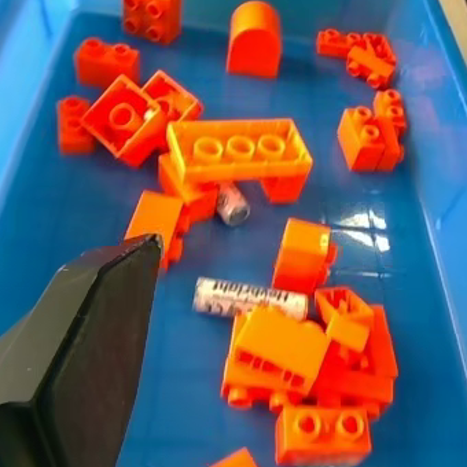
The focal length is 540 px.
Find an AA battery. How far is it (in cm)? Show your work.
Location: (219, 298)
Opposite edges: (195, 293), (306, 312)
Apparent size = √((306 − 195)² + (312 − 293)²) = 113 px
Real size ≈ 4.3 cm
Depth = focal length × real size / apparent size = 540 × 4.3 / 113 = 20.5 cm
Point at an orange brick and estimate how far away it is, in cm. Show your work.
Location: (313, 436)
Opposite edges: (275, 436), (370, 436)
Apparent size = 370 − 275 = 95 px
Real size ≈ 3.2 cm
Depth = focal length × real size / apparent size = 540 × 3.2 / 95 = 18.2 cm
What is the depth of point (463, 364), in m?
0.226
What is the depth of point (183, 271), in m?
0.228
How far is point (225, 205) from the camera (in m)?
0.240
